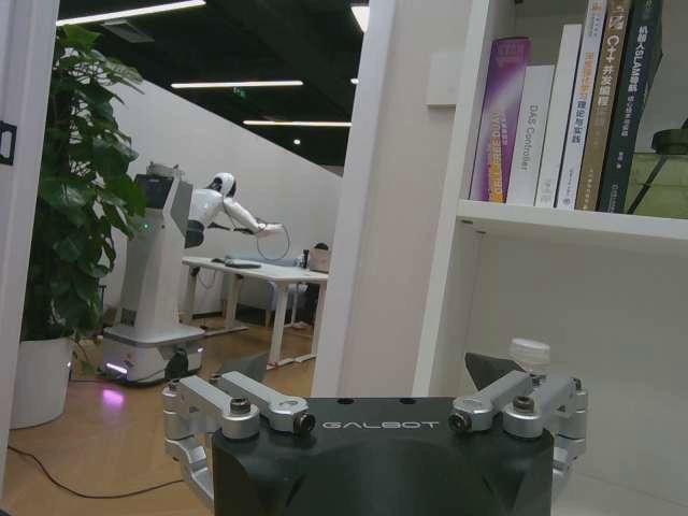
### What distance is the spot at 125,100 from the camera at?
roughly 337 centimeters

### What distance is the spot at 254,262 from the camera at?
roughly 370 centimeters

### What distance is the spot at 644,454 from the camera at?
roughly 58 centimeters

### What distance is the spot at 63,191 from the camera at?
roughly 163 centimeters

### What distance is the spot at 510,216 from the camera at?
roughly 43 centimeters

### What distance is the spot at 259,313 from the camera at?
roughly 454 centimeters

